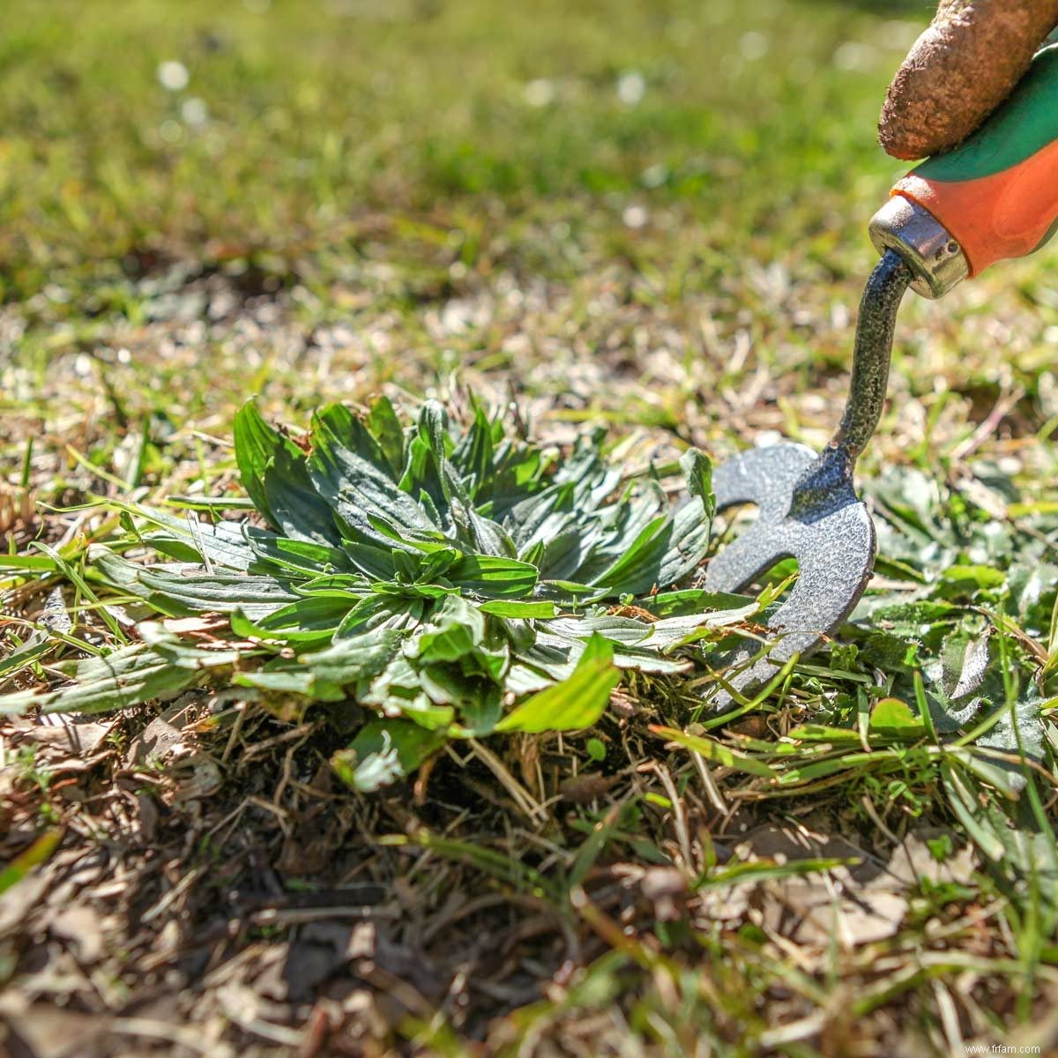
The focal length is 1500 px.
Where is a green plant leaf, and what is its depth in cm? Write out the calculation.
Pixel: (570, 695)
Edges: (497, 730), (613, 663)
Size in pixels = sqrt((613 - 497)^2 + (730 - 663)^2) = 134 px
Physical size: about 2.9 cm
Depth = focal length * physical size / size in pixels = 1500 * 2.9 / 134 = 32.5 cm
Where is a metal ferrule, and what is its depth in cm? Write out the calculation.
Pixel: (920, 245)
Edges: (882, 206), (957, 285)
Size in pixels = sqrt((957 - 882)^2 + (285 - 206)^2) = 109 px
Physical size: about 2.6 cm
Depth = focal length * physical size / size in pixels = 1500 * 2.6 / 109 = 35.8 cm
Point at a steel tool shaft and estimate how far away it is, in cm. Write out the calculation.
Pixel: (810, 504)
Edges: (725, 704), (893, 250)
Size in pixels = sqrt((893 - 725)^2 + (704 - 250)^2) = 484 px
Physical size: about 12.7 cm
Depth = focal length * physical size / size in pixels = 1500 * 12.7 / 484 = 39.4 cm
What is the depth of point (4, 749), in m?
0.358
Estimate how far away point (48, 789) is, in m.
0.350
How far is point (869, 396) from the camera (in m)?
0.395
